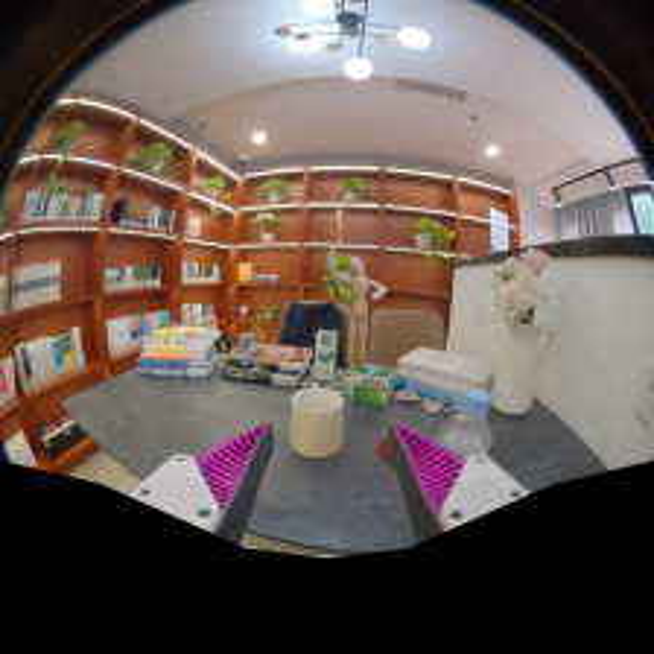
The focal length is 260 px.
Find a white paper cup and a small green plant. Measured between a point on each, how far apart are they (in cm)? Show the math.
White paper cup: pixel (316, 413), depth ≈ 34.0 cm
Small green plant: pixel (281, 191), depth ≈ 237.8 cm
Difference in the image plane ≈ 159.9 cm
Depth difference = 237.8 − 34.0 = 203.8 cm
Total distance = √(difference in the image plane² + depth difference²) = √(159.9² + 203.8²) = 259.0 cm
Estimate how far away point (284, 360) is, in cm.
67.2
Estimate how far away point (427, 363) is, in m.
0.58
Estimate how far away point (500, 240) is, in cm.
87.3
